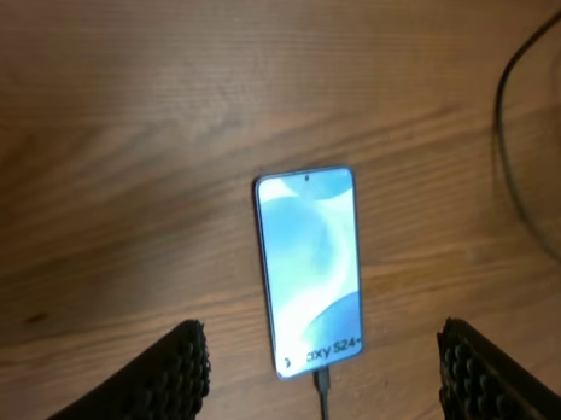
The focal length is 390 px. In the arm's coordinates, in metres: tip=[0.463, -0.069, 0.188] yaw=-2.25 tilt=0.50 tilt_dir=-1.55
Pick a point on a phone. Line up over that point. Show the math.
Phone: pixel (304, 198)
Where the gripper would land: (204, 217)
Offset right in the picture ≈ 0.068 m
Offset up in the picture ≈ 0.011 m
Picture right, in the arm's axes = (cos(yaw), sin(yaw)) = (cos(-2.25), sin(-2.25)) = (-0.628, -0.778)
Picture up, in the arm's axes = (-sin(yaw), cos(yaw)) = (0.778, -0.628)
Move = offset right * picture right + offset up * picture up = 0.068 * (-0.628, -0.778) + 0.011 * (0.778, -0.628) = (-0.034, -0.060) m
Target = tip + move = (0.463, -0.069) + (-0.034, -0.060) = (0.429, -0.129) m
Distance to move = sqrt((-0.034)^2 + (-0.060)^2) = 0.069 m
Lined up to begin with (within 0.02 m)? 0.069 >= 0.02, so no
